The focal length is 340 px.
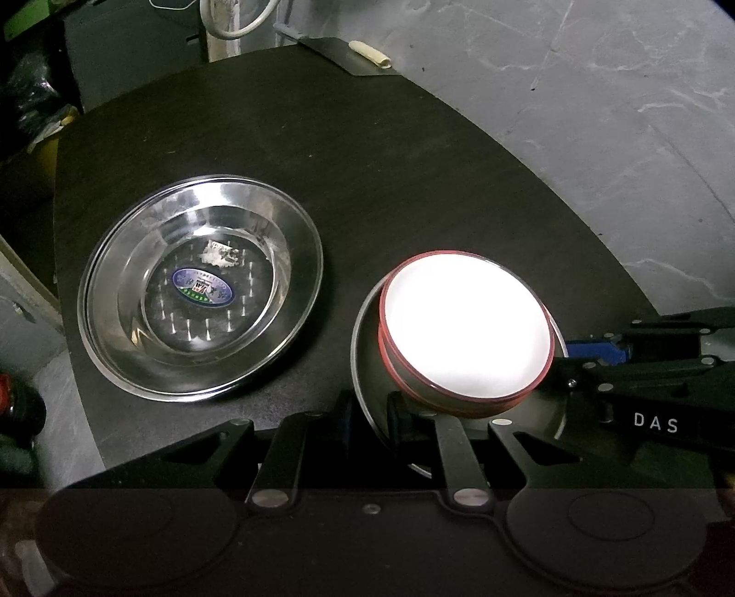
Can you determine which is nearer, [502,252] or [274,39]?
[502,252]

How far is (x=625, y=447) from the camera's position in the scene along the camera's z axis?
202mm

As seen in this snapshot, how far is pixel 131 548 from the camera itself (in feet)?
0.118

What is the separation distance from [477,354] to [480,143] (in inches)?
12.44

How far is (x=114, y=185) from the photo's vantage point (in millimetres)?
246

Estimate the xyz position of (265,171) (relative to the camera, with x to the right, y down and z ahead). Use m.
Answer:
(-0.095, -0.129, 0.277)

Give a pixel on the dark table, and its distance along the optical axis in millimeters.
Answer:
(414, 184), 297 millimeters

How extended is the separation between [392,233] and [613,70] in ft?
0.943

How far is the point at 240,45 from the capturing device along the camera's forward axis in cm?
56.1

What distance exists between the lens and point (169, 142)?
281 millimetres

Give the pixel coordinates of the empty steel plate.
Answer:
[200, 290]

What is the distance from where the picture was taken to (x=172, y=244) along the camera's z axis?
0.698 feet

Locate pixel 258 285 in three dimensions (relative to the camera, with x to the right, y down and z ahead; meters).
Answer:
(-0.073, -0.019, 0.213)

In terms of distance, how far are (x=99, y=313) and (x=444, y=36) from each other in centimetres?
47.7

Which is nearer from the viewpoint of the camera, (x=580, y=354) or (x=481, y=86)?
(x=580, y=354)

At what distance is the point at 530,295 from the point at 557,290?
129 millimetres

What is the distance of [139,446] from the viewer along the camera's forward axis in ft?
0.528

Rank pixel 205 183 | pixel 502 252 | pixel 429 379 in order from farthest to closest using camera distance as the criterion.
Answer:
pixel 502 252 > pixel 205 183 > pixel 429 379

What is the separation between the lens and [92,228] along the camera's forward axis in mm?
221
